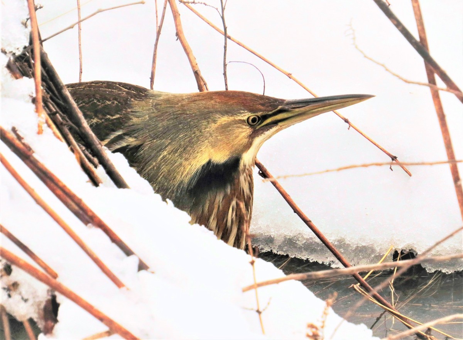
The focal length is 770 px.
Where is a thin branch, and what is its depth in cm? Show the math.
Position in the image: (323, 238)
Endpoints: (255, 160), (408, 326)
Span in pixels = √((408 − 255)² + (326 − 160)²) = 226 px
Actual span ≈ 16.8 cm
Depth = focal length × actual span ÷ span in pixels = 770 × 16.8 ÷ 226 = 57.2 cm
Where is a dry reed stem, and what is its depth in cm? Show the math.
Position in the image: (296, 82)
Endpoints: (182, 2), (409, 173)
Span in pixels = √((409 − 182)² + (173 − 2)²) = 284 px
Actual span ≈ 23.4 cm
Depth = focal length × actual span ÷ span in pixels = 770 × 23.4 ÷ 284 = 63.4 cm
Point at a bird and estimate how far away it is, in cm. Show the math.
Position in the image: (196, 143)
Endpoints: (89, 124), (369, 96)
Span in pixels = √((369 − 89)² + (124 − 96)²) = 281 px
Actual span ≈ 18.8 cm
Depth = focal length × actual span ÷ span in pixels = 770 × 18.8 ÷ 281 = 51.5 cm
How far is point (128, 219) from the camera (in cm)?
35.8
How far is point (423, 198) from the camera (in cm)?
63.6
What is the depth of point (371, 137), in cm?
67.5
